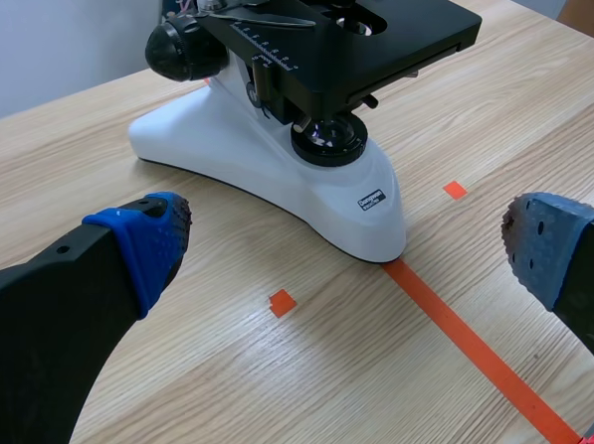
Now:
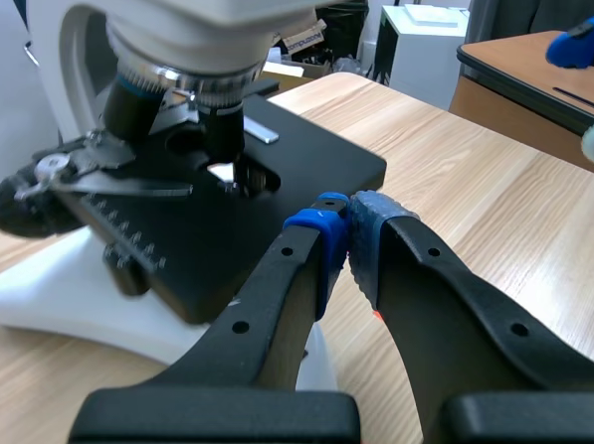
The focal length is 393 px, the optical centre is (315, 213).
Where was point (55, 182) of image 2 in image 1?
[210, 11]
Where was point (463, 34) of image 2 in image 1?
out of view
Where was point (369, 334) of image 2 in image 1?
[437, 204]
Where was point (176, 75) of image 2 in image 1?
out of view
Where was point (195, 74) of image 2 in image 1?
out of view
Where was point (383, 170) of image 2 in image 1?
[480, 24]
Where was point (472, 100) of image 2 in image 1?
[583, 15]
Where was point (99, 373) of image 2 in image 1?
[213, 201]
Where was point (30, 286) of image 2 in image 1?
[165, 125]
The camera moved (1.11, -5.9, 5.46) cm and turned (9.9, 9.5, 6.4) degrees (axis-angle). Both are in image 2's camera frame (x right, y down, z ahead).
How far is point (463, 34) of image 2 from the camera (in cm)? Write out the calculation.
In image 1: out of view, so can't triangulate
Depth ≈ 175.4 cm
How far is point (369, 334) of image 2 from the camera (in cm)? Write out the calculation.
In image 1: (437, 204)
Lens distortion: small
Without the rotation = (437, 204) rotated by (-9.9, -9.5, -6.4) degrees = (371, 262)
Disparity in y = 262 - 334 = -72 px
Pixels from centre = 262 - 213 = 49 px
Depth = (focal length × move down - pixels from centre × move ahead) / disparity = (393 × (-5.9) - 49 × 5.46) / (-72) = (-2318.7 - 267.54) / (-72) = -2586.24 / (-72) = 35.9 cm
